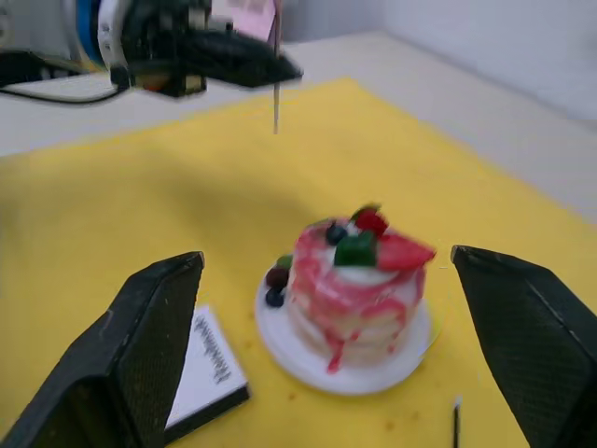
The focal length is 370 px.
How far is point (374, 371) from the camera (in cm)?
22.5
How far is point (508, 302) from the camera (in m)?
0.077
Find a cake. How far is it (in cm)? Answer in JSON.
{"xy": [349, 287], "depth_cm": 20.2}
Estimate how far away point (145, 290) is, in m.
0.072
